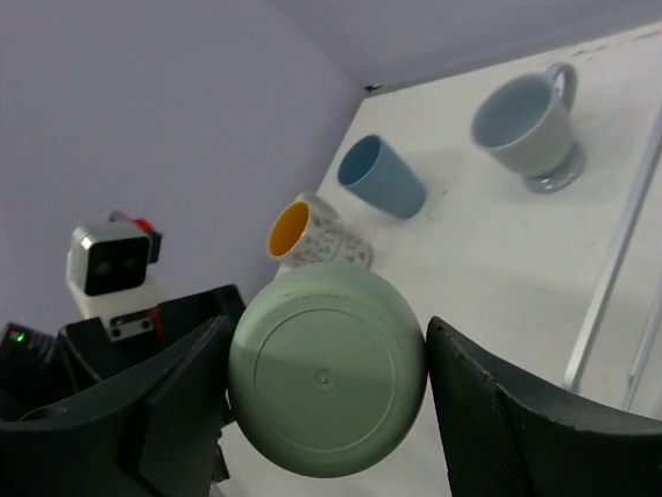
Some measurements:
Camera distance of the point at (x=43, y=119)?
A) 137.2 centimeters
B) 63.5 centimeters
B)
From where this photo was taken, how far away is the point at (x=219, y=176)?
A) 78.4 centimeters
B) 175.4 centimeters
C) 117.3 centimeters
A)
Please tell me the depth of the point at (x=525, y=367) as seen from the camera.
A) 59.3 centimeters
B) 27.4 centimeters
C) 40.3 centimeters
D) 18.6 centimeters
C)
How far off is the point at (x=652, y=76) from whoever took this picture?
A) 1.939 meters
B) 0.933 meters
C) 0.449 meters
C)
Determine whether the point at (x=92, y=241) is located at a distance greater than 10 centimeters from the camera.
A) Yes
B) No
A)
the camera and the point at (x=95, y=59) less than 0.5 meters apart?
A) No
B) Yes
A)
